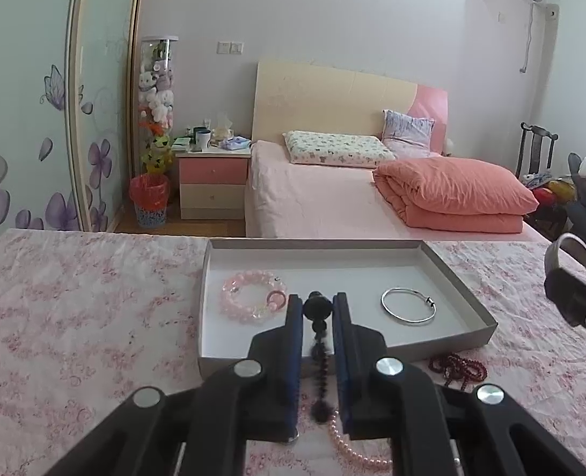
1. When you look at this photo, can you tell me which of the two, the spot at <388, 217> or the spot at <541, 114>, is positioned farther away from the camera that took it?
The spot at <541, 114>.
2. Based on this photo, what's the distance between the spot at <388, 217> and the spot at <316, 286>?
About 105 cm.
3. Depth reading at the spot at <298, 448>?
About 23 cm.
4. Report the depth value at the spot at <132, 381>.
About 26 cm.
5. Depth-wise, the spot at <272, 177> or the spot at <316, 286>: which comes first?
The spot at <316, 286>.
